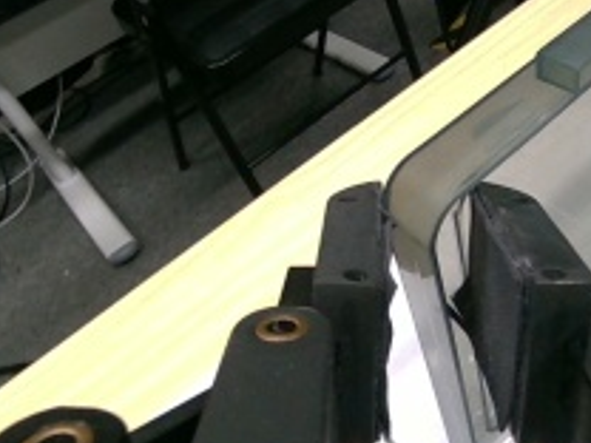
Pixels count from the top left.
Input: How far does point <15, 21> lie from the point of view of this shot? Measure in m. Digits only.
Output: 1.382
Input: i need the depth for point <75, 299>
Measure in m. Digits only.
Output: 1.329
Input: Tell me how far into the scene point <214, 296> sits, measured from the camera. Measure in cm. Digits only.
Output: 34.8
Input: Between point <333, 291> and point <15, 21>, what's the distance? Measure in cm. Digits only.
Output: 148.7
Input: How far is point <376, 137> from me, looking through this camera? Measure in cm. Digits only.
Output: 39.9
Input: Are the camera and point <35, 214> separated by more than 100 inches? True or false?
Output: false
